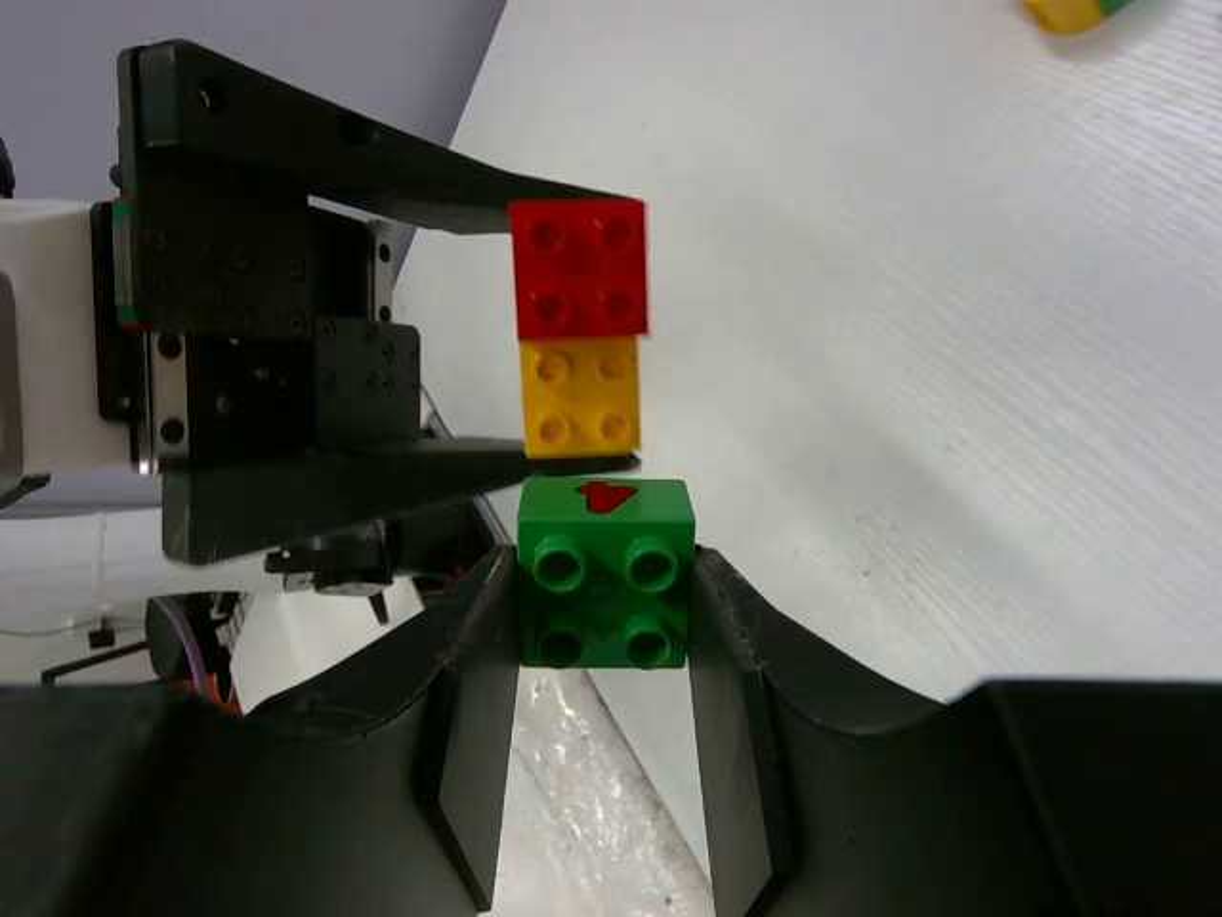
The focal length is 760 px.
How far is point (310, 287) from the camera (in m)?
0.205
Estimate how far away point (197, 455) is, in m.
0.185
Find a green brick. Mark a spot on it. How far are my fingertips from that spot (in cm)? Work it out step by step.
Where the fingertips would meet: at (604, 561), depth ≈ 14.9 cm
Green brick: at (604, 577), depth ≈ 13.4 cm
Ahead = object depth - fingertip depth = 13.4 - 14.9 = -1.5 cm
Right of the fingertips ≈ 0.0 cm
Down from the fingertips ≈ 0.1 cm
Total distance = √(ahead² + right² + down²) = √((-1.5)² + 0.0² + 0.1²) = 1.5 cm
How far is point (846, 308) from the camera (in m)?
0.363
